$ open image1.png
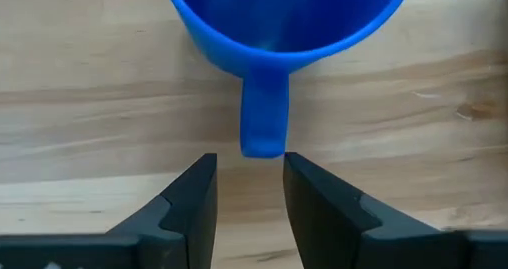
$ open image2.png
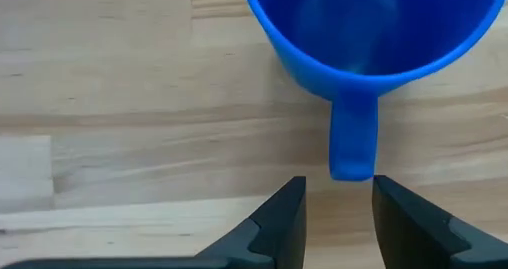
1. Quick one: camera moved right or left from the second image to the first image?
Right
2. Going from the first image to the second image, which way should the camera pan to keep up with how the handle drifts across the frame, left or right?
Right
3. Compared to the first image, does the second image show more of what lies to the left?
Yes
